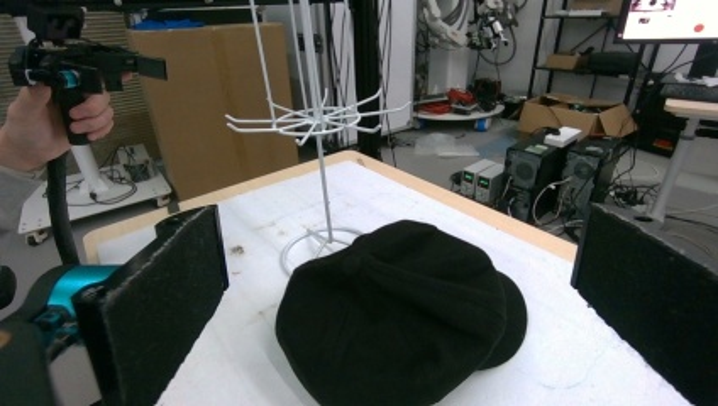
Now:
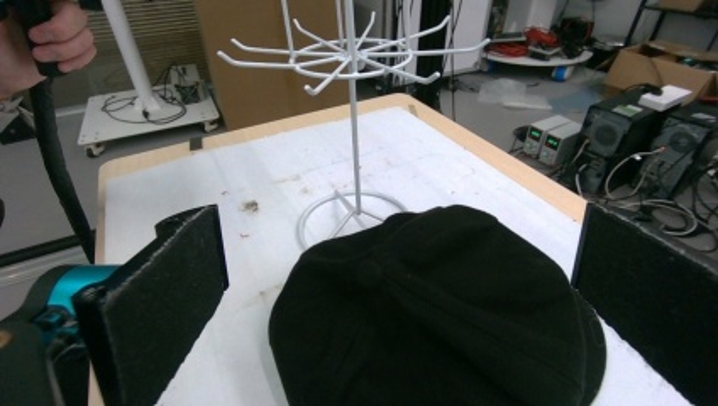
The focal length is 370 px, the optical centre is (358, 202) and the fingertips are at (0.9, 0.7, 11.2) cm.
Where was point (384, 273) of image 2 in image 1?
[361, 262]
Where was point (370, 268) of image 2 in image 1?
[351, 260]
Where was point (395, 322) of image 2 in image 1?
[374, 297]
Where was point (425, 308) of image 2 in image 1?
[394, 282]
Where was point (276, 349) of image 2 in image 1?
[285, 342]
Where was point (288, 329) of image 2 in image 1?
[292, 324]
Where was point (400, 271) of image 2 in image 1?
[373, 260]
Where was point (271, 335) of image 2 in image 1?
[279, 334]
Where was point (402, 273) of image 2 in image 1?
[374, 261]
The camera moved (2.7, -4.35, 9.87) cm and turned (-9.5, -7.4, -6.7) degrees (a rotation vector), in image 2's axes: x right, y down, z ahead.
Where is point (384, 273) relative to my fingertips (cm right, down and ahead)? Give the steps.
Match in image 1: (361, 262)
Lens distortion: small
Corrected for the turn = (361, 262) rotated by (9.5, 7.4, 6.7) degrees = (405, 203)
Shift in y = 203 - 273 = -70 px
Pixels from centre = 203 - 202 = 1 px
Depth = (focal length * move down - pixels from centre * move ahead) / shift = (370 * (-4.35) - 1 * 9.87) / (-70) = (-1609.5 - 9.87) / (-70) = -1619.37 / (-70) = 23.1 cm
Right of the camera = (x - centre x) * depth / focal length = (384 - 358) * 23.1 / 370 = 1.6 cm
Down from the camera = (y - centre y) * depth / focal length = (273 - 202) * 23.1 / 370 = 4.4 cm
From the fingertips = (right, down, depth) - fingertips = (1.6, 4.4, 23.1) - (0.9, 0.7, 11.2) = (0.7, 3.7, 11.9) cm
If I closed now, would that point be between the fingertips? no
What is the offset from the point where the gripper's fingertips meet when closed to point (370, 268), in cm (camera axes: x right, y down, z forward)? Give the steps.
Match in image 1: (351, 260)
Lens distortion: small
Corrected for the turn = (351, 260) rotated by (9.5, 7.4, 6.7) degrees = (396, 200)
Shift in y = 200 - 268 = -68 px
Pixels from centre = 200 - 202 = -2 px
Depth = (focal length * move down - pixels from centre * move ahead) / shift = (370 * (-4.35) - (-2) * 9.87) / (-68) = (-1609.5 - (-19.74)) / (-68) = -1589.76 / (-68) = 23.4 cm
Right of the camera = (x - centre x) * depth / focal length = (370 - 358) * 23.4 / 370 = 0.8 cm
Down from the camera = (y - centre y) * depth / focal length = (268 - 202) * 23.4 / 370 = 4.2 cm
From the fingertips = (right, down, depth) - fingertips = (0.8, 4.2, 23.4) - (0.9, 0.7, 11.2) = (-0.1, 3.5, 12.2) cm
If I closed now, would that point be between the fingertips? no
